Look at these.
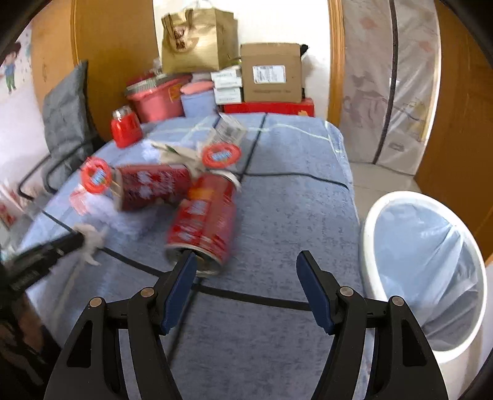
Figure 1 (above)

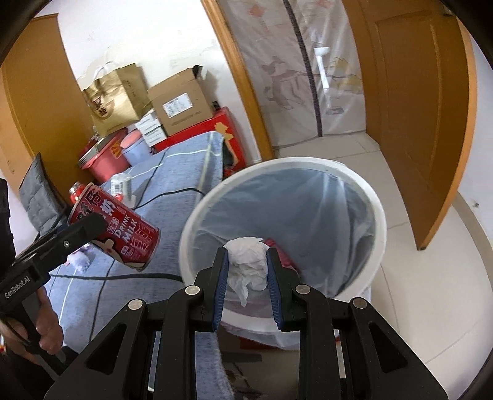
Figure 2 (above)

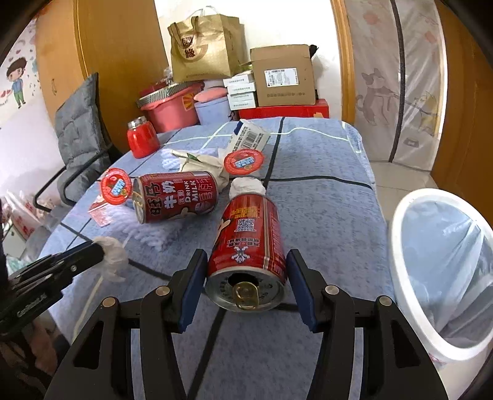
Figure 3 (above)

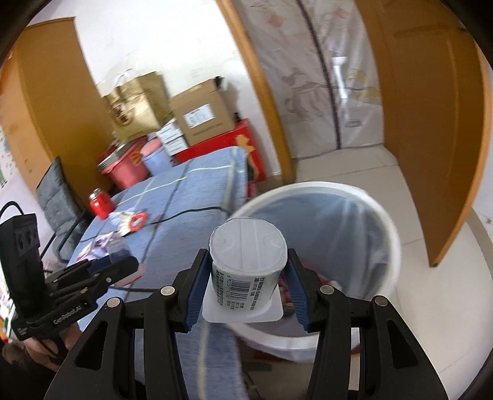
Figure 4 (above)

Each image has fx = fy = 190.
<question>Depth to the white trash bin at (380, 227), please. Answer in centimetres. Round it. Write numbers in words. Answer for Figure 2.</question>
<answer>Fifteen centimetres</answer>
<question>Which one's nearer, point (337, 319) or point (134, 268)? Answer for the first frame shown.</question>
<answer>Point (337, 319)</answer>
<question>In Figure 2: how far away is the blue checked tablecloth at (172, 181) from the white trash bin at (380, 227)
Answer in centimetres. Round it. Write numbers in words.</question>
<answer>Thirty-five centimetres</answer>
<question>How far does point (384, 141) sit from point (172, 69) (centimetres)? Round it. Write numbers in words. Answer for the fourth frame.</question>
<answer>One hundred fifty-one centimetres</answer>
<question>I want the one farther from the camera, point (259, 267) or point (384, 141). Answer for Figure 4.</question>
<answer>Point (384, 141)</answer>
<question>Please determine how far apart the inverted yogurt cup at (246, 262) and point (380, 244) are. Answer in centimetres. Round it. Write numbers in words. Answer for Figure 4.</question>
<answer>Nineteen centimetres</answer>
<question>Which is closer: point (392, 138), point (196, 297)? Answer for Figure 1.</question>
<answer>Point (196, 297)</answer>
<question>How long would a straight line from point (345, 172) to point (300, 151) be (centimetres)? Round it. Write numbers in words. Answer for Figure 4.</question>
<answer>Thirty-nine centimetres</answer>
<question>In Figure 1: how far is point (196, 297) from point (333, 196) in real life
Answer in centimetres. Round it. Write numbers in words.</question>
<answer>Nineteen centimetres</answer>
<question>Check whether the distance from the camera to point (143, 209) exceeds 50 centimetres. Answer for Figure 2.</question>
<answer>No</answer>
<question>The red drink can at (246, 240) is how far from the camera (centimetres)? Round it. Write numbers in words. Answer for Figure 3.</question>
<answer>Eleven centimetres</answer>
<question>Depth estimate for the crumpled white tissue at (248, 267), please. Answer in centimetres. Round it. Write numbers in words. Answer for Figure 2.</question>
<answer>Twelve centimetres</answer>
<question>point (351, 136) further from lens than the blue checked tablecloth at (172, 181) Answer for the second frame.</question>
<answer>Yes</answer>
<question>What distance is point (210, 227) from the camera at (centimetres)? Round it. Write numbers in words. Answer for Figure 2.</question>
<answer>Twenty-seven centimetres</answer>
